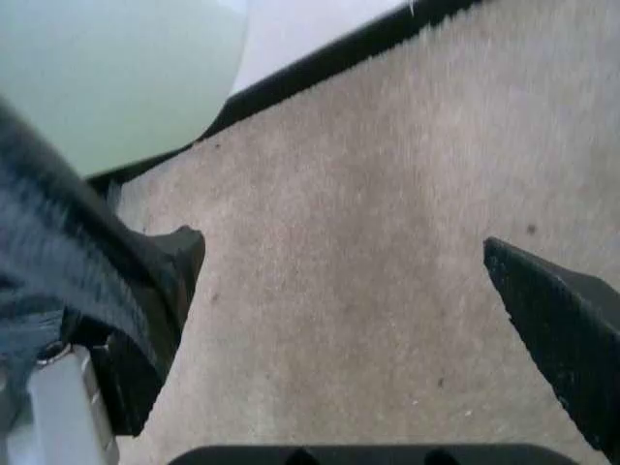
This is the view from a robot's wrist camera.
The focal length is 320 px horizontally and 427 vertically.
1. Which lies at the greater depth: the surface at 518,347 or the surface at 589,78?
surface at 589,78
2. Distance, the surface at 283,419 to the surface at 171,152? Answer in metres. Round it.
0.57
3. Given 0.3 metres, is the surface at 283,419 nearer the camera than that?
no
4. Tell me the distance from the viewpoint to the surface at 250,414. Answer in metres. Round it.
0.47
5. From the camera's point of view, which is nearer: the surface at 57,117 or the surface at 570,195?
surface at 570,195
